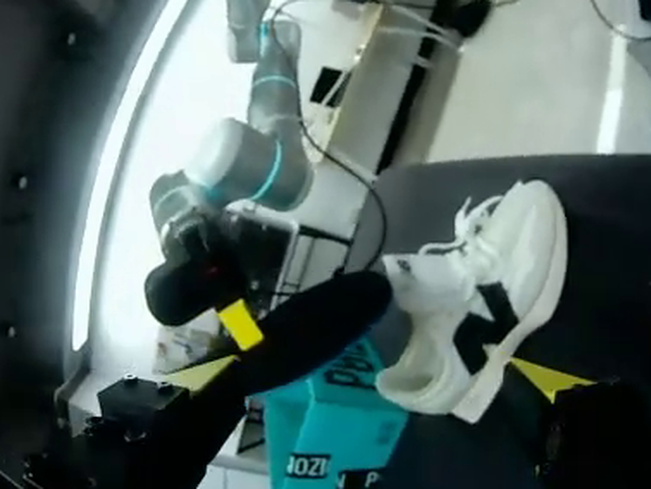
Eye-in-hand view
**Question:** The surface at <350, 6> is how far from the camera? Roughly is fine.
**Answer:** 2.9 meters

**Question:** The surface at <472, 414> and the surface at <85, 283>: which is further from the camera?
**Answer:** the surface at <85, 283>

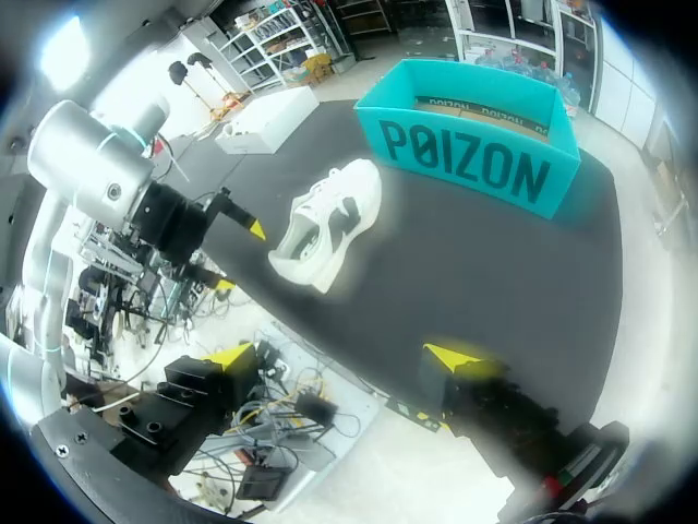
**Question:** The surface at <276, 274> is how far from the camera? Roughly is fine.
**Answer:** 0.5 meters

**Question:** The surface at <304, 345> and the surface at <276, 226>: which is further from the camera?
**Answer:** the surface at <304, 345>

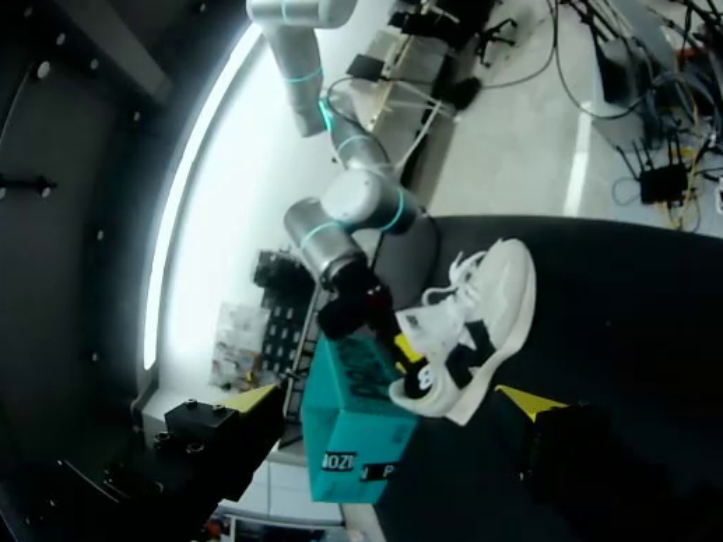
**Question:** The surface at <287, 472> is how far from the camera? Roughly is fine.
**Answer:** 2.8 meters

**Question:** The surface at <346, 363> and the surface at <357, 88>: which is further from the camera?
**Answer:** the surface at <357, 88>

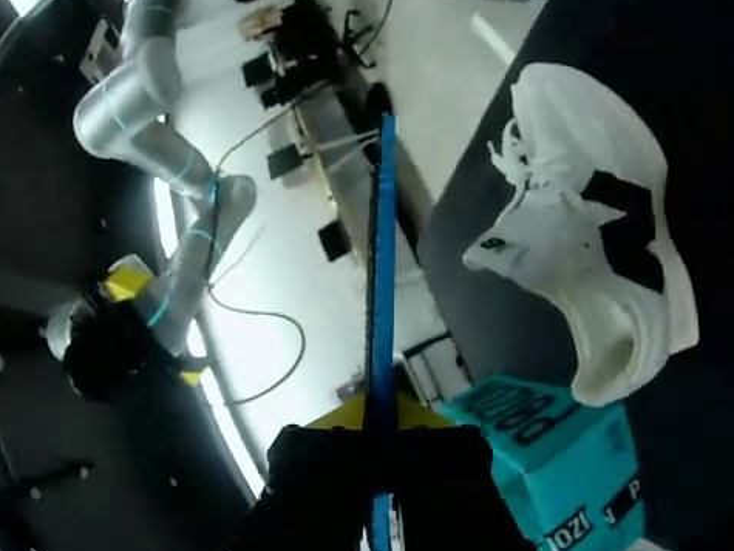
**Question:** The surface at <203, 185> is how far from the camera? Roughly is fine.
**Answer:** 0.6 meters

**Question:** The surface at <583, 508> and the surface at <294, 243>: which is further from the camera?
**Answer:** the surface at <294, 243>

